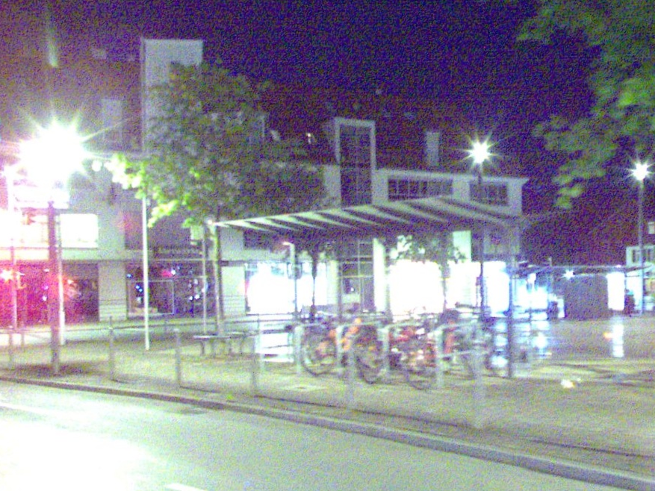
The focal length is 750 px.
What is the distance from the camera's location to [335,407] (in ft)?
29.9

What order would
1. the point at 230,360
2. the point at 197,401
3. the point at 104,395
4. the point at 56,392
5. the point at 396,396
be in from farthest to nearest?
1. the point at 230,360
2. the point at 56,392
3. the point at 104,395
4. the point at 197,401
5. the point at 396,396

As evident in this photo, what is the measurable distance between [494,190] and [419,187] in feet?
24.7

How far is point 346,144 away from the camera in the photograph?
58594mm

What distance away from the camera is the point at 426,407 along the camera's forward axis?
342 inches

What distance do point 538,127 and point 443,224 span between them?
2.11m

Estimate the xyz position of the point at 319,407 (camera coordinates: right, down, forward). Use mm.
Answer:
(-98, 1963, 9193)

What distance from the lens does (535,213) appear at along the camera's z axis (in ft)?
36.9

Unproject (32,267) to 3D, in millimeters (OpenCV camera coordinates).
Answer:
(-16859, 1264, 43725)

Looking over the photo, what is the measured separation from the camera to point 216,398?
10.5 meters

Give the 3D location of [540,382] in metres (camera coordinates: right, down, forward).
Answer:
(2.97, 1.86, 10.15)

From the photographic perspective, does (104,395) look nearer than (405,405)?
No

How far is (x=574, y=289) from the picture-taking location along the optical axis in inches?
1433

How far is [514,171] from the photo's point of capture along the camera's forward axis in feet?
201

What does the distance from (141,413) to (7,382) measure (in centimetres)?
609

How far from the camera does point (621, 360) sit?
43.2ft

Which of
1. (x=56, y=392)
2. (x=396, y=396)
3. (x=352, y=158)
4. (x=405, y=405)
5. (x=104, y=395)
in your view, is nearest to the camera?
(x=405, y=405)

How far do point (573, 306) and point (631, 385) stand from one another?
28206 millimetres

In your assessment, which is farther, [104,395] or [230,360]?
[230,360]

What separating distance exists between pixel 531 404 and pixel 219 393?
4722 mm

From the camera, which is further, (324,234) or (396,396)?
(324,234)

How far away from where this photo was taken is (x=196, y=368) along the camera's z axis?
1466cm

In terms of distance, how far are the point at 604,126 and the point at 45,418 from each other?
8.24 m
